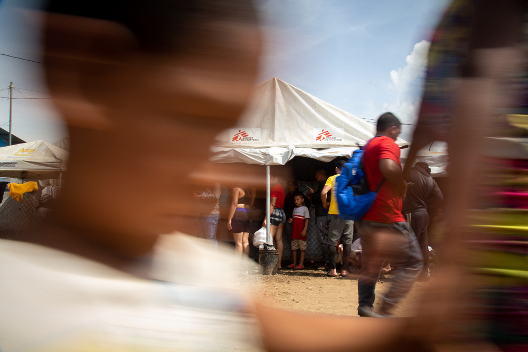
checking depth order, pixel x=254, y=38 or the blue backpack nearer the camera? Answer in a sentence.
Pixel x=254, y=38 is closer to the camera.
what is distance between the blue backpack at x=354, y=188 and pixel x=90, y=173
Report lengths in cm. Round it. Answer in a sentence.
I'd say 202 cm.
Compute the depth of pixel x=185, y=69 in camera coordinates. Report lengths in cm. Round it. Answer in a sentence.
The depth is 125 cm.
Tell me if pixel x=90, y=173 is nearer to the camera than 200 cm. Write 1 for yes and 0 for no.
1
